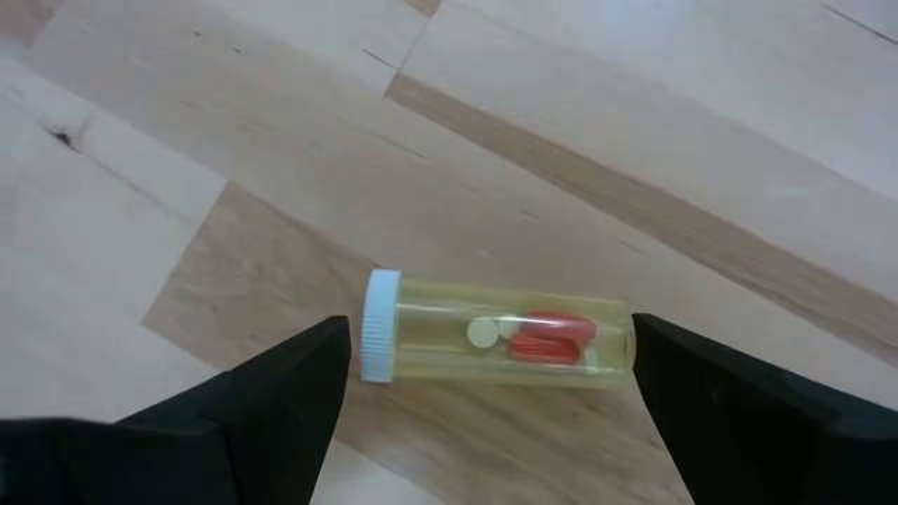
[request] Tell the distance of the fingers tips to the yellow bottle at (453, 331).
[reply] 1.0cm
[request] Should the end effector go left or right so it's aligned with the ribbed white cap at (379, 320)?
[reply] left
